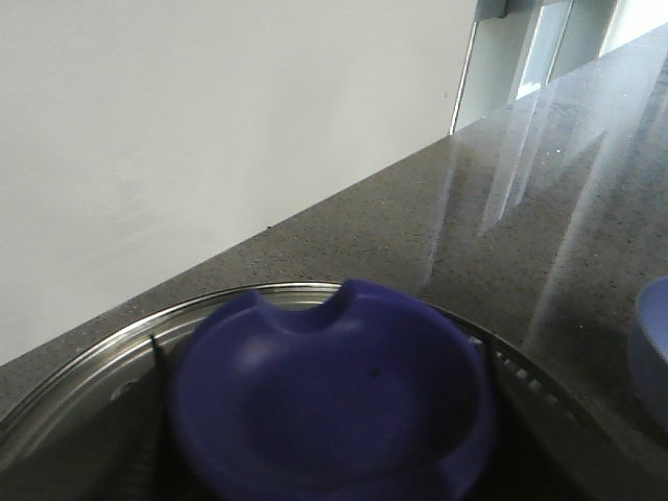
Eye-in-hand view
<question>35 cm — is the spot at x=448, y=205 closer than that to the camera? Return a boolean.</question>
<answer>False</answer>
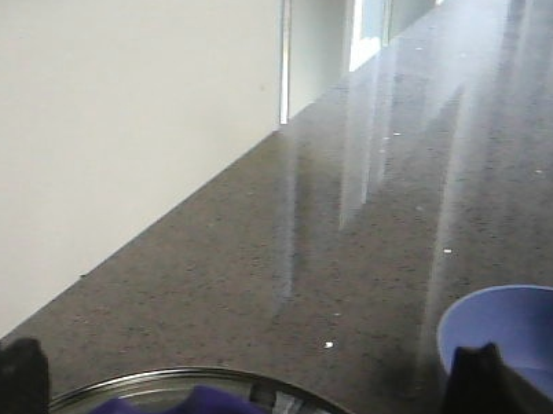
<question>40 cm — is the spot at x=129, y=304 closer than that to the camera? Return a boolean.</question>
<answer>False</answer>
